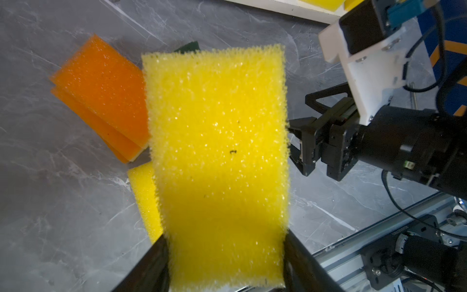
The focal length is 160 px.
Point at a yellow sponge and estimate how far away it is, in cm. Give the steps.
Pixel: (216, 102)
Opposite edges: (154, 174), (287, 164)
Span in the image = √((287 - 154)² + (174 - 164)²) = 133 px
Actual span ≈ 6.6 cm
Distance from the camera = focal length × actual span / span in the image = 160 × 6.6 / 133 = 7.9 cm
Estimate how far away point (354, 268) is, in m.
0.300
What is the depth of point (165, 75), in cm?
7.7
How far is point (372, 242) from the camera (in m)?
0.310
